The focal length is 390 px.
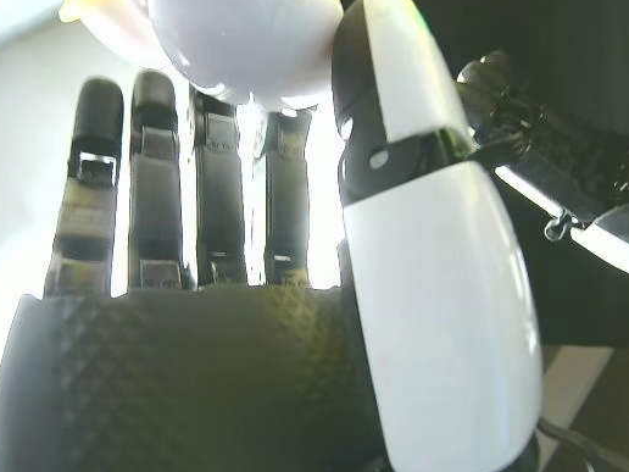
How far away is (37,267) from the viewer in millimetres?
296

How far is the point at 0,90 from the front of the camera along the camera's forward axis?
27.2cm

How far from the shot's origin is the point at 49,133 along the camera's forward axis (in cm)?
29.1

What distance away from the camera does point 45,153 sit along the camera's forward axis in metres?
0.291

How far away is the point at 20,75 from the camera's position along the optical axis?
27.7 centimetres
